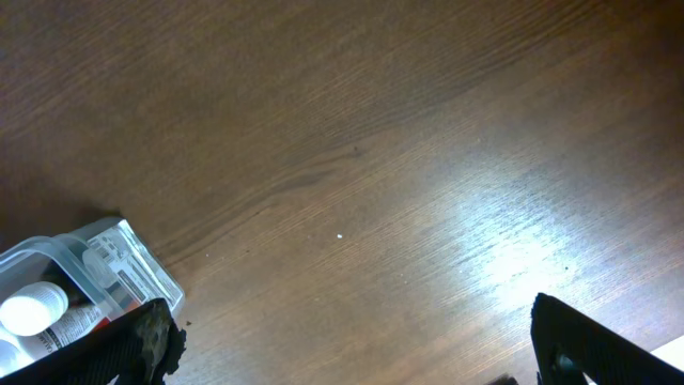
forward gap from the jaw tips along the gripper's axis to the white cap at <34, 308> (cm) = 9.7
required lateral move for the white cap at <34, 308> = left
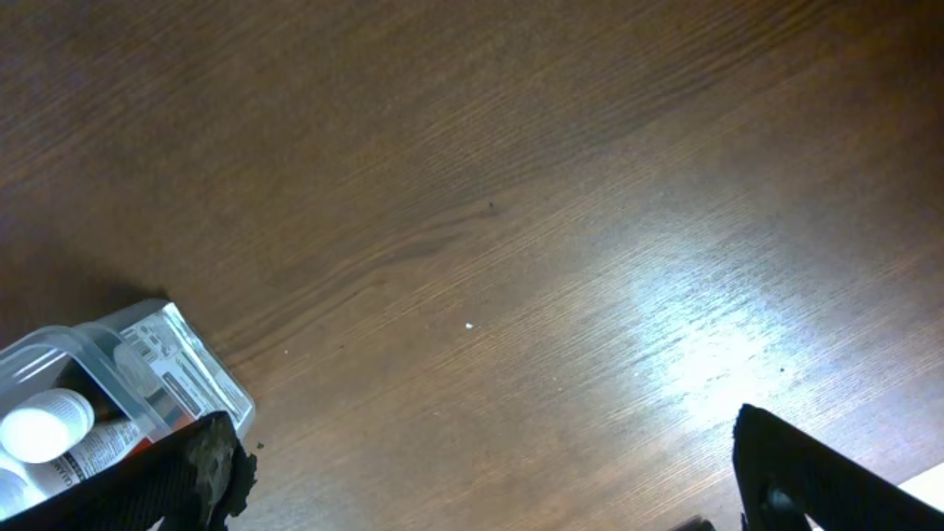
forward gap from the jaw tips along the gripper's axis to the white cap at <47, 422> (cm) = 9.7
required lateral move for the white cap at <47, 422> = left
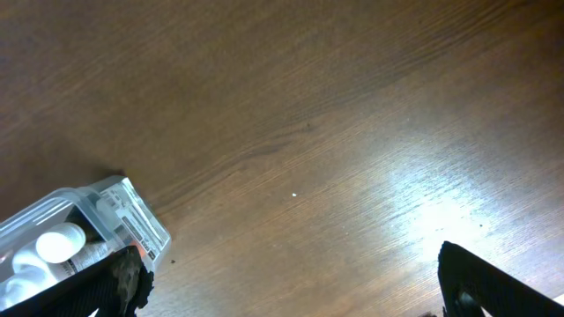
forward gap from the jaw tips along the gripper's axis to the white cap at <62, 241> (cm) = 11.5
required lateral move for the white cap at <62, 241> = left
